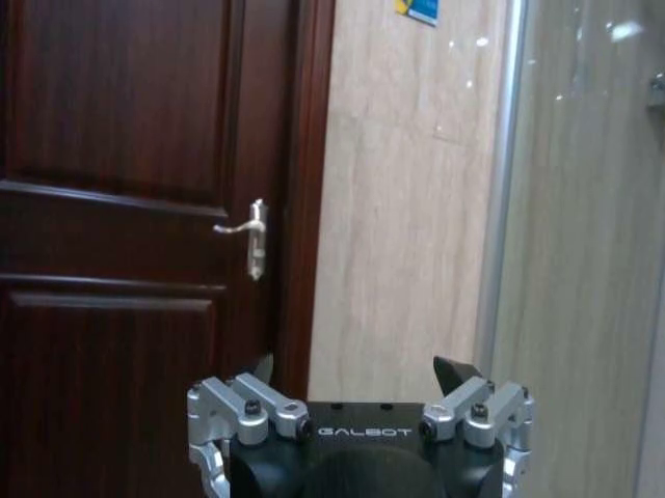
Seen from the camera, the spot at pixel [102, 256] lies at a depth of 71.7 centimetres.
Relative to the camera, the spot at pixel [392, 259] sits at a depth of 83.8 centimetres.
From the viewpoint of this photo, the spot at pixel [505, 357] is 88.2 centimetres away.
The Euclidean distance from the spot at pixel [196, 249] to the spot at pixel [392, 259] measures 46.2 centimetres.
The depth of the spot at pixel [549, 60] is 84.9 centimetres.
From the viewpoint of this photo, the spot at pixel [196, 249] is 78.0 centimetres away.
